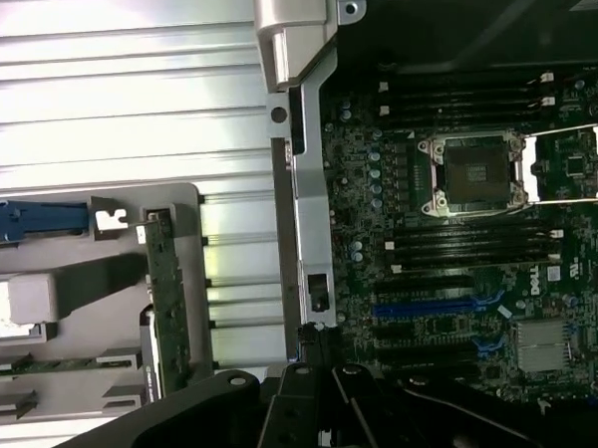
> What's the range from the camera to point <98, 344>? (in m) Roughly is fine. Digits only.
0.36
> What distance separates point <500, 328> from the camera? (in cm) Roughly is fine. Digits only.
35
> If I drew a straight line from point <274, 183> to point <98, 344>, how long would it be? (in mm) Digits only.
223
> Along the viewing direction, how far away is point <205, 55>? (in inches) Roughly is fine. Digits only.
14
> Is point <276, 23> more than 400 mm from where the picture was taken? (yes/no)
no
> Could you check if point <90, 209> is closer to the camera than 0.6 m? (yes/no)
yes
